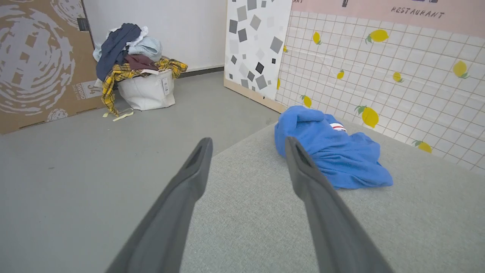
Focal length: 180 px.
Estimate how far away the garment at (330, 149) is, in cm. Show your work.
Real size ~ 21.3 cm
Endpoints: (279, 118), (390, 185)
Size in pixels = sqrt((390 - 279)**2 + (185 - 118)**2) = 130 px
Distance = focal length * real size / size in pixels = 180 * 21.3 / 130 = 29.5 cm
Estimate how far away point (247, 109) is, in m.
1.39
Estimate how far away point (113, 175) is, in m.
0.82
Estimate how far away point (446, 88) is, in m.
0.69
